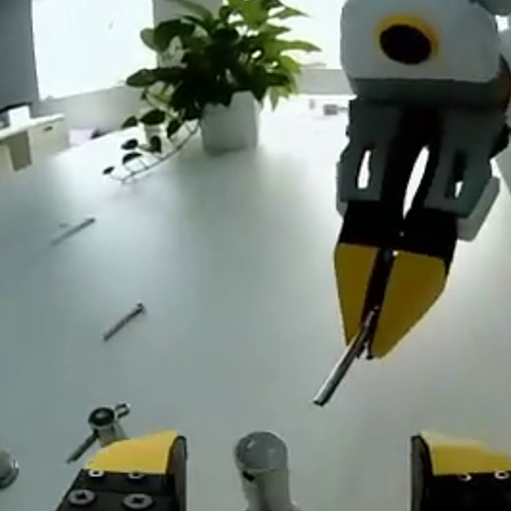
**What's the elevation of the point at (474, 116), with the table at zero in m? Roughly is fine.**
0.17

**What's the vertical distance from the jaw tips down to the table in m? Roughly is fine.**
0.08

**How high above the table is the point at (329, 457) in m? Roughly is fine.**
0.00

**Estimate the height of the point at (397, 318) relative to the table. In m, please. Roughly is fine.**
0.09

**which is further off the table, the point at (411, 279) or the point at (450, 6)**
point at (450, 6)

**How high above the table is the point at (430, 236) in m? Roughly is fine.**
0.12

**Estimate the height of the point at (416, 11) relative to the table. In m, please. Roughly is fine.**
0.21

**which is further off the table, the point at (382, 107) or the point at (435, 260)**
point at (382, 107)

